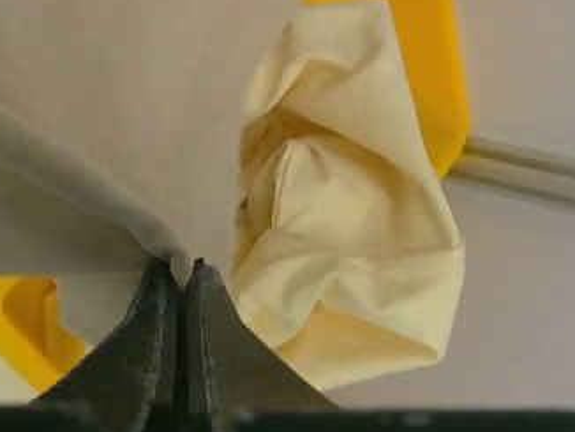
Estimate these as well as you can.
The depth of the surface at (533,300) is 49.6 centimetres.
The range from the camera to the surface at (328,311) is 32.8 centimetres.
The depth at the surface at (440,131) is 56.5 centimetres.
In the comparison between the surface at (337,321) and the surface at (441,182), the closer to the camera is the surface at (337,321).
The real-world distance between the surface at (328,311) and the surface at (533,300) is approximately 22.3 centimetres.
The range from the camera to the surface at (209,291) is 12.7 centimetres.
